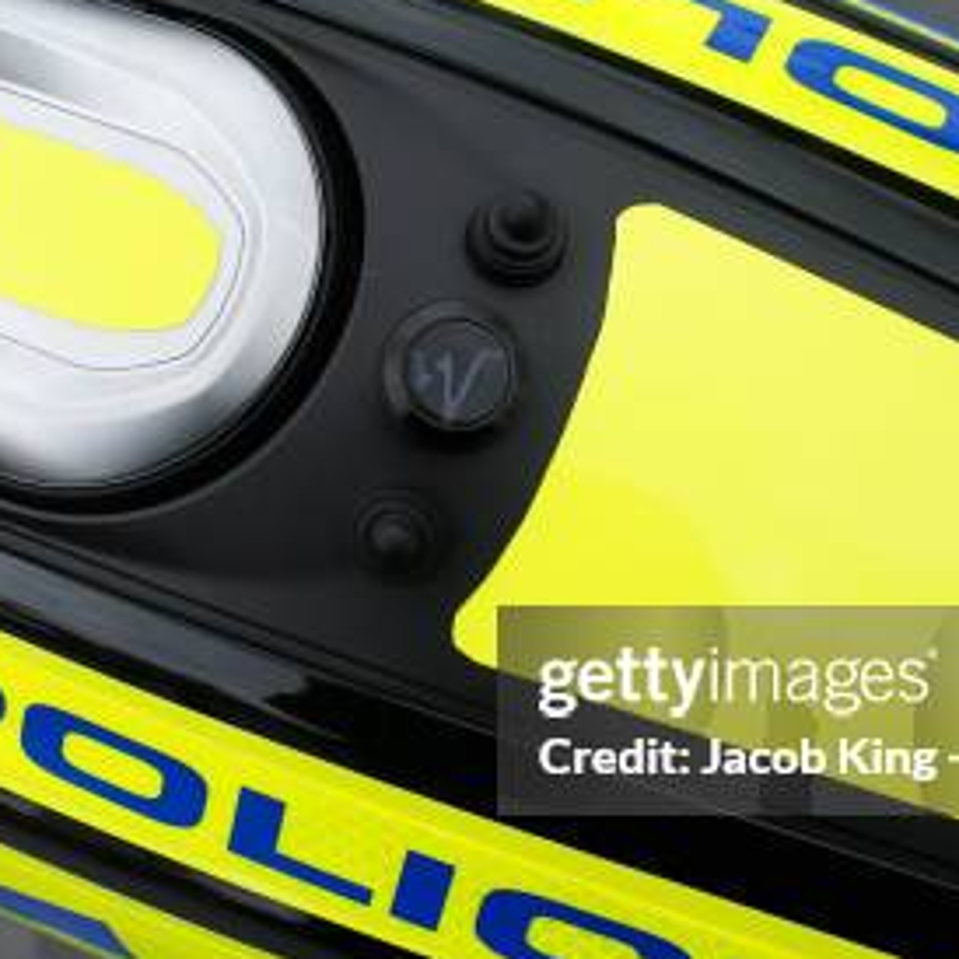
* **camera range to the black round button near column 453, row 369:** 584 millimeters.
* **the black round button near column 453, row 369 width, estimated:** 30 millimeters.
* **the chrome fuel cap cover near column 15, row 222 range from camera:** 602 millimeters.
